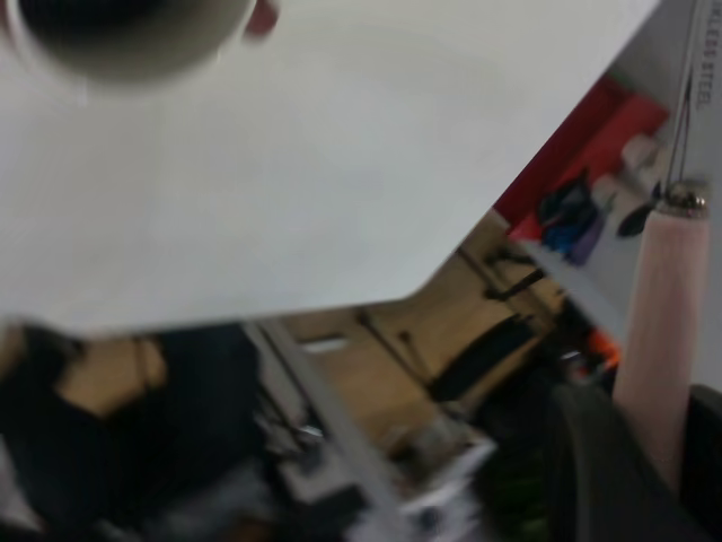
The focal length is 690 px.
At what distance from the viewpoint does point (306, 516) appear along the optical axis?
56.9 cm

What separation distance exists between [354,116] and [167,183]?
134mm

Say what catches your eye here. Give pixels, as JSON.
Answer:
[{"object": "pink spoon", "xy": [660, 328]}]

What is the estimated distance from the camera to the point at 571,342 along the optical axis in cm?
300.9

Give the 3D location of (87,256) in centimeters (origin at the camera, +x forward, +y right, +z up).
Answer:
(41.6, -16.8, 1.3)

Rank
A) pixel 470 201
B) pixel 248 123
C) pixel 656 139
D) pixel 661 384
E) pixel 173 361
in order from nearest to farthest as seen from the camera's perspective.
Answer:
1. pixel 661 384
2. pixel 248 123
3. pixel 470 201
4. pixel 173 361
5. pixel 656 139

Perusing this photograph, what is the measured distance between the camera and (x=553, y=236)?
1497 millimetres

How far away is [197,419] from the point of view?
1.316m

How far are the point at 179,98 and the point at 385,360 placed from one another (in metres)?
3.021

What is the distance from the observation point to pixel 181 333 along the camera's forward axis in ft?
4.226

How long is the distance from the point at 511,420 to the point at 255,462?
5.911ft

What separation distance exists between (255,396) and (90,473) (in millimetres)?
327

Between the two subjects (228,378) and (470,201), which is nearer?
(470,201)

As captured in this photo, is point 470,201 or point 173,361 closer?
point 470,201

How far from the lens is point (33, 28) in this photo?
19.5 cm

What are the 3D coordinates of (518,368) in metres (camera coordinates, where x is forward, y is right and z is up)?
(3.064, 0.663, -0.397)

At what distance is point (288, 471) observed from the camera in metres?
1.653

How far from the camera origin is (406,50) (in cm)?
44.5
